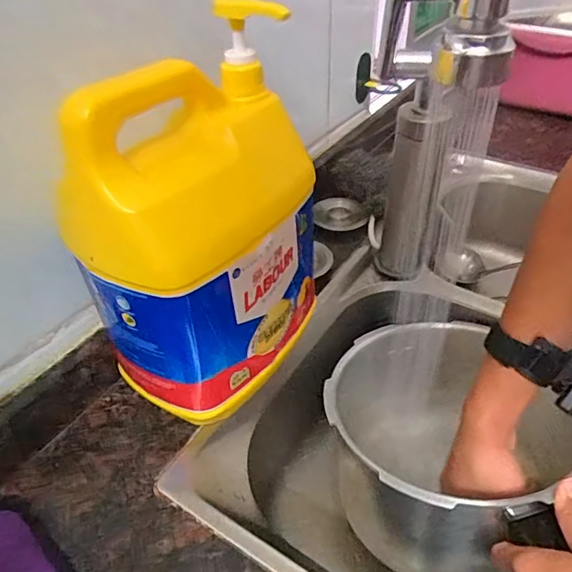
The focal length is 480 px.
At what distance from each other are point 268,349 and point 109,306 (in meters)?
0.140

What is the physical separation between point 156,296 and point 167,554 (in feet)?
0.662

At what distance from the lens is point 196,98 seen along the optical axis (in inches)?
13.10

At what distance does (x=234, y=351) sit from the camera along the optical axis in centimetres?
38.5

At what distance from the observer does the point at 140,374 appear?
0.413 metres

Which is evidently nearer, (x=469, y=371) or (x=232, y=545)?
(x=232, y=545)

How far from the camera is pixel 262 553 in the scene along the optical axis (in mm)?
365

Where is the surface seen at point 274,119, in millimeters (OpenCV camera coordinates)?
(-9, -134, 380)

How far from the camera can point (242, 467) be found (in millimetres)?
437

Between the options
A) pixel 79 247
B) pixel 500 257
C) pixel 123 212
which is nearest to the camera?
pixel 123 212

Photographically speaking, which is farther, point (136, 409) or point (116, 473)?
point (136, 409)

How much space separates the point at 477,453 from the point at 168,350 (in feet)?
0.928

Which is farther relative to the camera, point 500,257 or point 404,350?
point 500,257

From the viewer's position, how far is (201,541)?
37.4 centimetres

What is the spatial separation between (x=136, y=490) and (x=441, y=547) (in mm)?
321

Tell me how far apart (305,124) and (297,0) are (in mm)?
314

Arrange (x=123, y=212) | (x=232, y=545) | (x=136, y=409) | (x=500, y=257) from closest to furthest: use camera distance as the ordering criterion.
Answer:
(x=123, y=212), (x=232, y=545), (x=136, y=409), (x=500, y=257)

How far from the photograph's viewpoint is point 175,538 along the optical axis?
14.78 inches

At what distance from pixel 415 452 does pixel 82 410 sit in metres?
0.412

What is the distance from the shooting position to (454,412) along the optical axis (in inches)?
24.60

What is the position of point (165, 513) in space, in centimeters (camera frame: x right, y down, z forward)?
(-9.7, 18.3, 38.9)

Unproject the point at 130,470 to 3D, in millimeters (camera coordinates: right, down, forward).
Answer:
(-134, 159, 419)

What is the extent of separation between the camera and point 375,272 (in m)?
0.625
